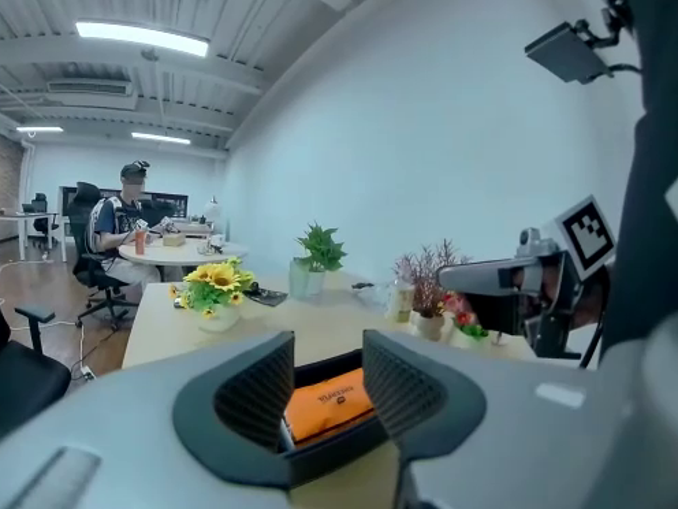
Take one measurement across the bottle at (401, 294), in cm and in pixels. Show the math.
Actual size ≈ 12.4 cm
Opposite edges: (396, 322), (406, 272)
Size in the image = sqrt((406 - 396)^2 + (322 - 272)^2) = 51 px
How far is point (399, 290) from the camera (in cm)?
46.3
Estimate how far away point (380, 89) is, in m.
1.093
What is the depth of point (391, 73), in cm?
102.0
